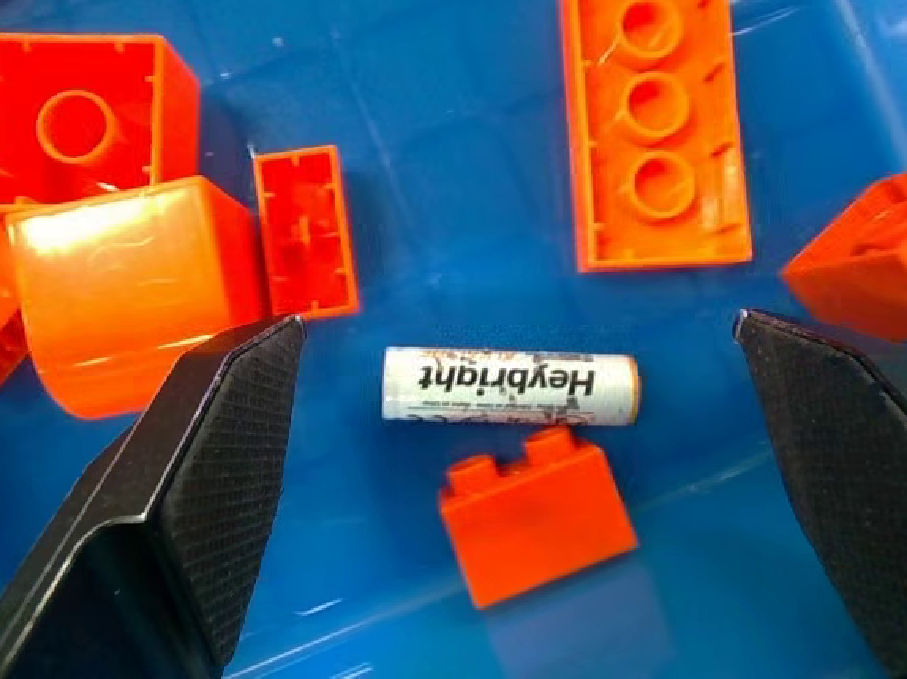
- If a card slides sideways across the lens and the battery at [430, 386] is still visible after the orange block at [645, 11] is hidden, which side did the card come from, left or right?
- right
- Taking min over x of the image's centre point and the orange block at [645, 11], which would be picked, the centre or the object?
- the centre
